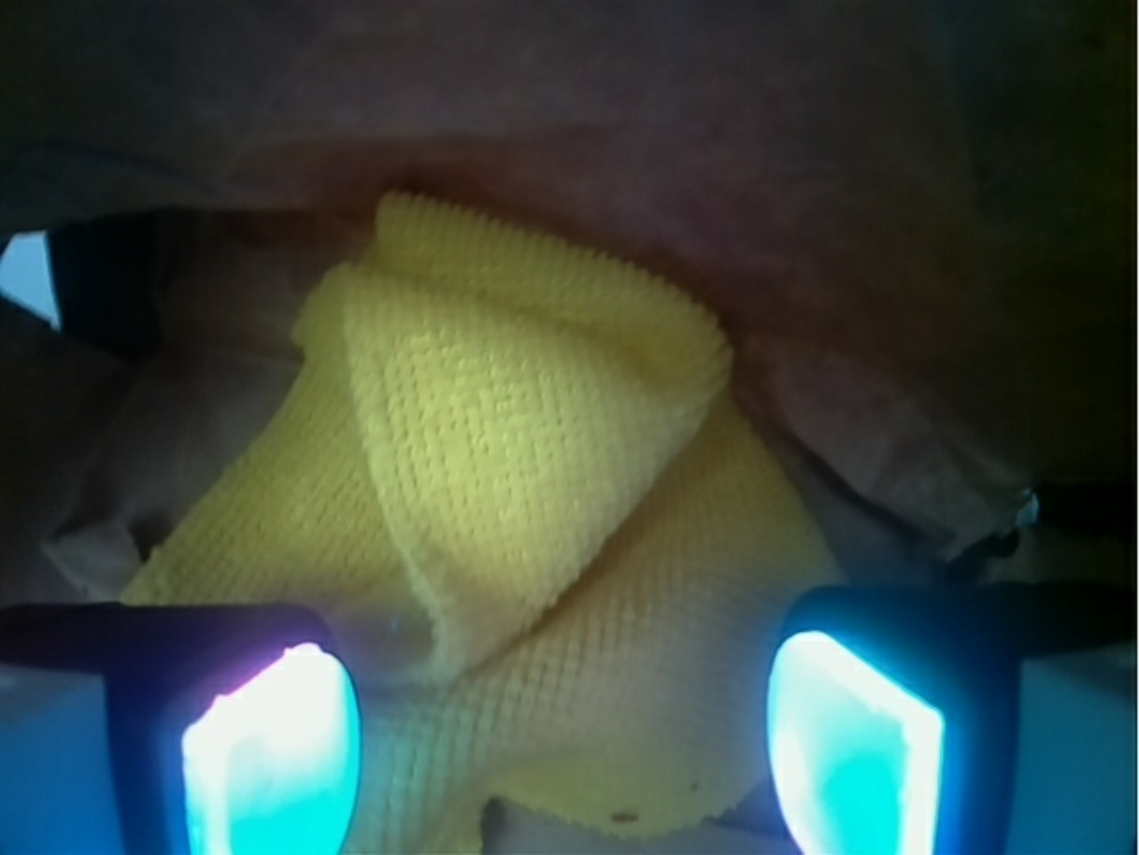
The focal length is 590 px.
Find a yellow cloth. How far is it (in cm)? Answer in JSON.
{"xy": [536, 521], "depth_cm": 7.1}
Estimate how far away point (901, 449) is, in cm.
8.5
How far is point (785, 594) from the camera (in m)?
0.081
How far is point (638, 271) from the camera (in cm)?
7.8
